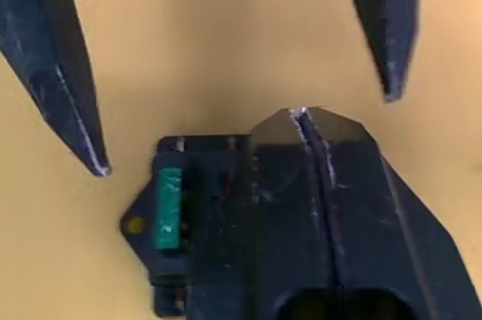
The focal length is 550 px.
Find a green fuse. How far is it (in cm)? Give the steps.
Location: (166, 237)
Edge pixels: (166, 250), (171, 169)
Apparent size = √((171 - 166)² + (250 - 169)²) = 81 px
Real size ≈ 1.9 cm
Distance = focal length · real size / apparent size = 550 · 1.9 / 81 = 12.9 cm
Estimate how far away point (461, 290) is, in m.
0.061
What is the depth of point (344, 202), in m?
0.067
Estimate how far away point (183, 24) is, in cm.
18.7
